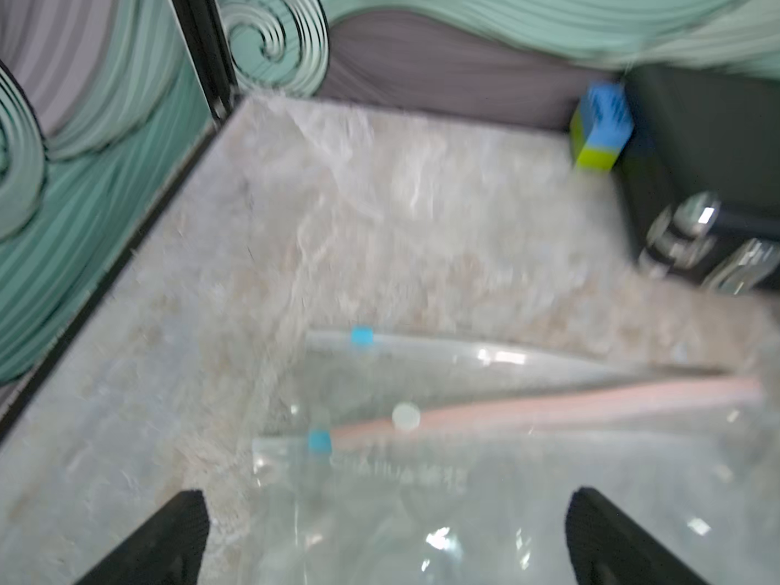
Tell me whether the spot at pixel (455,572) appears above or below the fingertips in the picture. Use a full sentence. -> In the picture, the spot at pixel (455,572) is below the fingertips.
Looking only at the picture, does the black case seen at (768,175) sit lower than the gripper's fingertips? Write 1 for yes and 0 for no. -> 0.
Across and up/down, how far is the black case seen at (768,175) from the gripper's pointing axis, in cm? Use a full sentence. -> The in-plane displacement from the gripper axis to the black case seen at (768,175) amounts to 26.6 centimeters right and 4.0 centimeters up.
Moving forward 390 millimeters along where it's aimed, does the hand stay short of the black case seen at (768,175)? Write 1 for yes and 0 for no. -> 0
